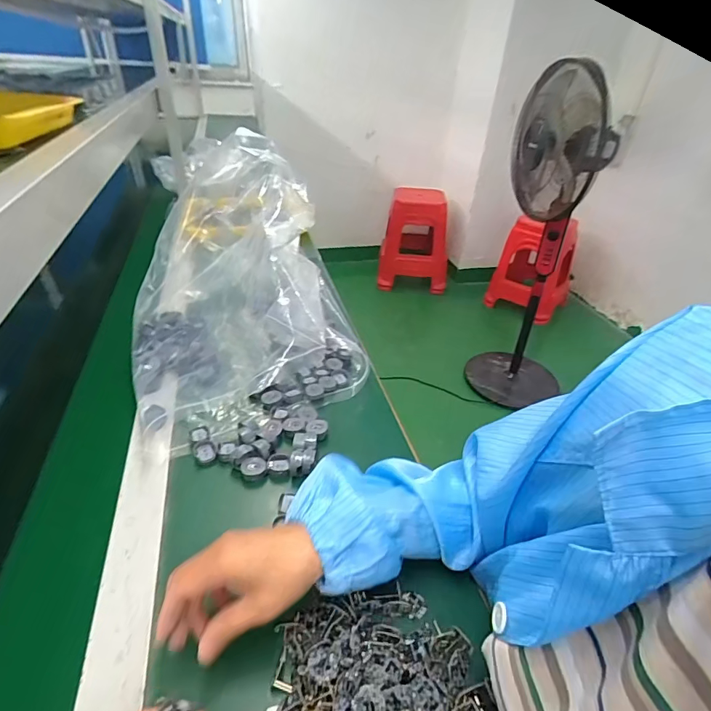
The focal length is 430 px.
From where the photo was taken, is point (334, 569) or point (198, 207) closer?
point (334, 569)

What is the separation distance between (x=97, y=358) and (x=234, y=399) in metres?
0.189

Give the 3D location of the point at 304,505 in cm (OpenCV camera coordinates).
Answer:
(-4.4, 12.9, 37.1)

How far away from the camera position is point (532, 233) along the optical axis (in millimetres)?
2021

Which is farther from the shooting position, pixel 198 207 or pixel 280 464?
pixel 198 207

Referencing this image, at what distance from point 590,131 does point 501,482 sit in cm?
116.5

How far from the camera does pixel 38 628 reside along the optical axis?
1.297ft

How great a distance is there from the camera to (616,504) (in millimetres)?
227

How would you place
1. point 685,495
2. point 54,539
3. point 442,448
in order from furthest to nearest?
point 442,448 → point 54,539 → point 685,495

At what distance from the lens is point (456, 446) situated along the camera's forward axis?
66.34 inches

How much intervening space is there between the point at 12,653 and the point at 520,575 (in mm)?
434

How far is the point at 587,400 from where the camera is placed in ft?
0.960

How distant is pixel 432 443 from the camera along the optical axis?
5.560 feet

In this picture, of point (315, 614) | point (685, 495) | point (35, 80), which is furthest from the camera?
point (35, 80)

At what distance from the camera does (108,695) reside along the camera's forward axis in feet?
1.070

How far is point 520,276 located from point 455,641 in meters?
2.336

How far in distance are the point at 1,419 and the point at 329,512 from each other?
1.192 m

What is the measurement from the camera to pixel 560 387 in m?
1.907

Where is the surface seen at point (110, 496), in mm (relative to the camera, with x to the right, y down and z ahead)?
(-278, 161, 489)

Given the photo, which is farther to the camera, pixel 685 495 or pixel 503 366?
pixel 503 366

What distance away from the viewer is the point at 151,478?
0.484m

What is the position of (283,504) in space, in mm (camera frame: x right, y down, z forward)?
(-78, 161, 463)

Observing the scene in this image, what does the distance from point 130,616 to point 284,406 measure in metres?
0.284
